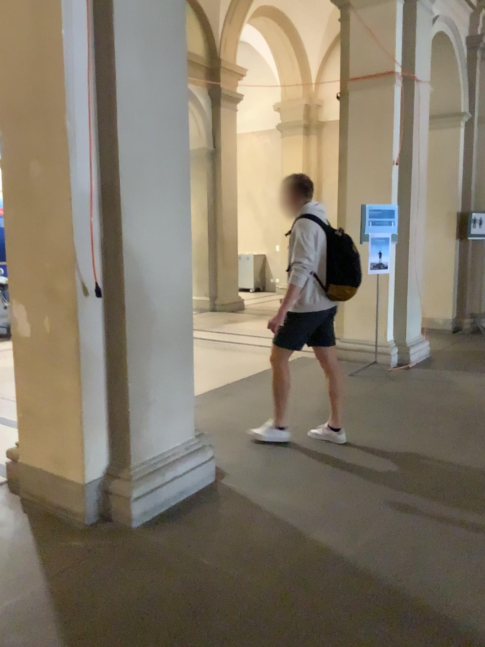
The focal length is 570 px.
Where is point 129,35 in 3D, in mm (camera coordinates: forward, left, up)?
(2787, 556, 1417)

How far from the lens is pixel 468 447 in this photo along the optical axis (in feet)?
13.2

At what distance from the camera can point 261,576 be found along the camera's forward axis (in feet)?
8.37

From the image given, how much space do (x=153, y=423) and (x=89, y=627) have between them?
3.83 feet

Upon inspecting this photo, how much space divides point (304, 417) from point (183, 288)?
1.81 meters

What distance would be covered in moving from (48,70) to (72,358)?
1.45 metres

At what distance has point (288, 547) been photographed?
279 cm

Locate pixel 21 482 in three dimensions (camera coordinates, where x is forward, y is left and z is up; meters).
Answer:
(3.33, 1.29, -0.93)

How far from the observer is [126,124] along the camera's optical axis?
2823mm

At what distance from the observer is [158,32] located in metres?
2.99

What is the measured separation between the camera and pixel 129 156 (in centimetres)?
286

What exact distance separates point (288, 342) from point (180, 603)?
77.4 inches

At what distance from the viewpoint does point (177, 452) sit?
337 cm

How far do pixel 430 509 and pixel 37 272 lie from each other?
2.47 m

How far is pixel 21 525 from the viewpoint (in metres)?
3.03

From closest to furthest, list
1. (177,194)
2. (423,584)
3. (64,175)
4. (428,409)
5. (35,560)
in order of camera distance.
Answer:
(423,584)
(35,560)
(64,175)
(177,194)
(428,409)

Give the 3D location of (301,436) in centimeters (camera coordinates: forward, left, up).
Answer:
(422, -44, -83)

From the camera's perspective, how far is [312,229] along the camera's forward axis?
386 centimetres

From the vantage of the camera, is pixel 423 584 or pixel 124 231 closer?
pixel 423 584

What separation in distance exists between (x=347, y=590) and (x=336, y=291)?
1976mm

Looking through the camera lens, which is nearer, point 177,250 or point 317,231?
point 177,250

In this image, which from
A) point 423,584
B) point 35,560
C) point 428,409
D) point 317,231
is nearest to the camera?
point 423,584

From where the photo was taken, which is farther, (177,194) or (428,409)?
(428,409)
